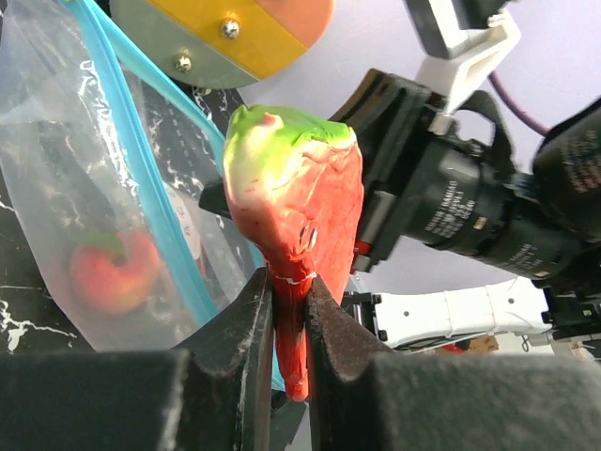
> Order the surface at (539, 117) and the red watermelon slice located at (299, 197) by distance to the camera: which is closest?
The red watermelon slice located at (299, 197).
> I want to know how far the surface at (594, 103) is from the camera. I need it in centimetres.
Approx. 19.0 centimetres.
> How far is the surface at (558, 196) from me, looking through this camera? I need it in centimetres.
Approx. 19.4 centimetres.
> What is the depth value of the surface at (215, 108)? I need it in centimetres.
Approx. 61.7 centimetres.
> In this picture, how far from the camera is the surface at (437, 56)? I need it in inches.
Approx. 8.0 inches.
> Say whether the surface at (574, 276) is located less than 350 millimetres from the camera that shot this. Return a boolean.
True
